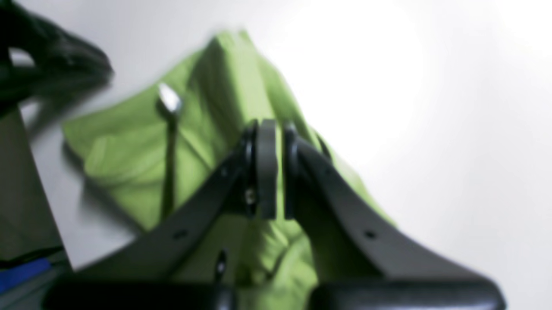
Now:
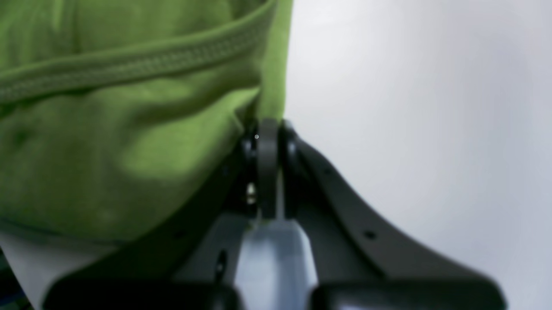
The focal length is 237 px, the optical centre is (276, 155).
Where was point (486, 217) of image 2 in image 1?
out of view
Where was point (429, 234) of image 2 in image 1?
out of view
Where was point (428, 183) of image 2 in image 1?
out of view
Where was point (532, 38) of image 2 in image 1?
[469, 261]
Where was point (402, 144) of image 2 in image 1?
out of view
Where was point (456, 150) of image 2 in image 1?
out of view
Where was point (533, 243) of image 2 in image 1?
out of view
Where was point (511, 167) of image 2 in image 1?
out of view
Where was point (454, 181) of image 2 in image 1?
out of view
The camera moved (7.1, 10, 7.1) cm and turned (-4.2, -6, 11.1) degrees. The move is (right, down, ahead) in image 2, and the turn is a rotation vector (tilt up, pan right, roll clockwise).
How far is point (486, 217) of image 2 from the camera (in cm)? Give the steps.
Match in image 1: out of view, so can't triangulate
Depth by eye ≈ 11.8 cm
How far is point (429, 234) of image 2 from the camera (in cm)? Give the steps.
Match in image 1: out of view, so can't triangulate
Depth by eye ≈ 11.9 cm
